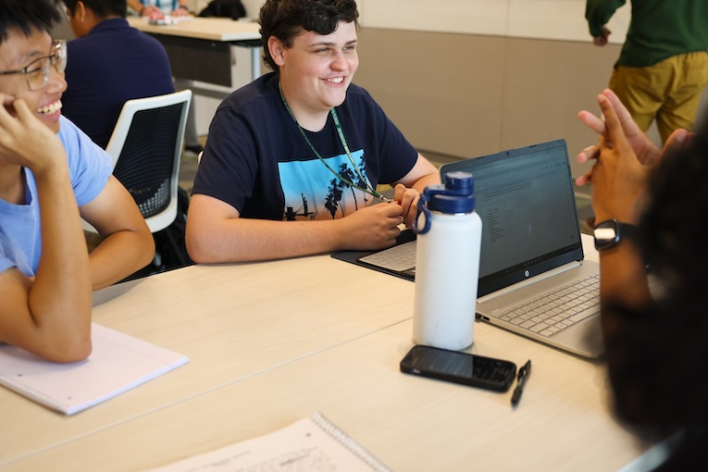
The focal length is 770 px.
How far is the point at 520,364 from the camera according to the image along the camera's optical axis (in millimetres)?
1131

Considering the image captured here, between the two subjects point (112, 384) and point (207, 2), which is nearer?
point (112, 384)

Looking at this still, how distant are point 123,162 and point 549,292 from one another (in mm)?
1623

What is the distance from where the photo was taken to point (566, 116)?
14.1ft

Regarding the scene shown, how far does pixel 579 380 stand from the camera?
1.09 meters

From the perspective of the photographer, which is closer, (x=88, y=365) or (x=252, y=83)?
(x=88, y=365)

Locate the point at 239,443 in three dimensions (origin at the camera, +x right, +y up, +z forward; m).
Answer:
(-0.14, -0.24, 0.92)

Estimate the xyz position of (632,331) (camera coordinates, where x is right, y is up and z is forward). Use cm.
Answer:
(20, -7, 56)

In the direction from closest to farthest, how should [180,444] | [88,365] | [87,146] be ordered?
[180,444] < [88,365] < [87,146]

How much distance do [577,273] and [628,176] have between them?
1.05ft

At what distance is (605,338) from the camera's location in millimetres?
590

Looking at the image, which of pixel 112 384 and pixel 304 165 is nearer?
pixel 112 384

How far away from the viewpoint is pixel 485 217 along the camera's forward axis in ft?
4.28

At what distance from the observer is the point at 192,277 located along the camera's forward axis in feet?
4.83

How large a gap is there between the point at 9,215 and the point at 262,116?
2.14 ft

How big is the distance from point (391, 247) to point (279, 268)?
26 cm

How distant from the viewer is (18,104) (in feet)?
3.80

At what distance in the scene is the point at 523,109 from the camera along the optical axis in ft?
14.7

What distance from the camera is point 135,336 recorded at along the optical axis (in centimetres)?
121

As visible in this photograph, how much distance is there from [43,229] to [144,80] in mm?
1819

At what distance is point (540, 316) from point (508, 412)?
313 millimetres

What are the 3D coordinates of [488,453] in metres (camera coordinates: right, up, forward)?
(0.15, -0.25, 0.91)

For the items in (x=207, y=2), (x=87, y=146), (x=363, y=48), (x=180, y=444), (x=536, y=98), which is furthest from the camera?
(x=207, y=2)
